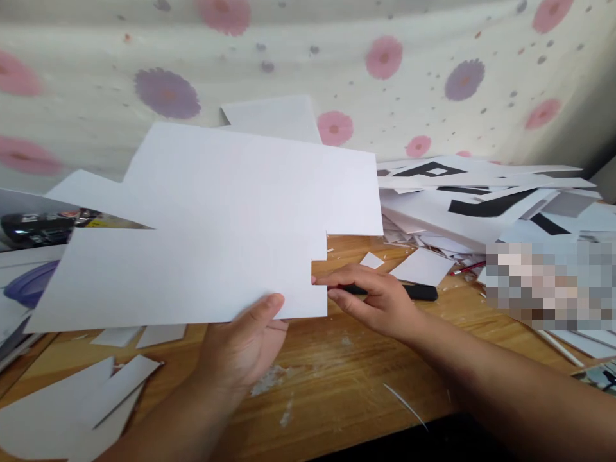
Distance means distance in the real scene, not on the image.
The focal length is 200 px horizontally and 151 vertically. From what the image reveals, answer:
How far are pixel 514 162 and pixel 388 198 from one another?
0.618 meters

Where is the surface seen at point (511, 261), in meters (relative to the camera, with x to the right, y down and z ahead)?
(0.347, 0.071, 0.289)

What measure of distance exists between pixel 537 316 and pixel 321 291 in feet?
1.235

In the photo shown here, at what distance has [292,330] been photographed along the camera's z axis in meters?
0.301

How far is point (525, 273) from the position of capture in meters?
0.275

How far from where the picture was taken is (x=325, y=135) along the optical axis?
47.2cm

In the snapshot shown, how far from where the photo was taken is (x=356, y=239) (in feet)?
1.433

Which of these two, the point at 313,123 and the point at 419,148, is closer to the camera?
the point at 313,123

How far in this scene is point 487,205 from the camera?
0.295 m

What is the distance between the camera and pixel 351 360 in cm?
24.8

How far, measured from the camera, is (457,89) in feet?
1.335

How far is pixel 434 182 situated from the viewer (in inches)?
15.13

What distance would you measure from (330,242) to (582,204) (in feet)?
1.797

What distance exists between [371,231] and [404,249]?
0.210 m

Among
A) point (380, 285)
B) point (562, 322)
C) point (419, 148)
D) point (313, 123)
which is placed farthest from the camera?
point (419, 148)

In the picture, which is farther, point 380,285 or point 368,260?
point 368,260

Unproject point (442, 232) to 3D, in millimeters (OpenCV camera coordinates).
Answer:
(227, 3, 306)

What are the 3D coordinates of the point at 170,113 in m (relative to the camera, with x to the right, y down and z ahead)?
(-0.259, -0.301, 0.436)

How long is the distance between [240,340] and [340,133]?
0.539m

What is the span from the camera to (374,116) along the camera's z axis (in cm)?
44.9

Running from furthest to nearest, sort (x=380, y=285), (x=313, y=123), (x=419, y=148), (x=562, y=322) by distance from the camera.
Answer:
(x=419, y=148)
(x=313, y=123)
(x=562, y=322)
(x=380, y=285)

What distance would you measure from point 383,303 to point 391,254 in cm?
22.9
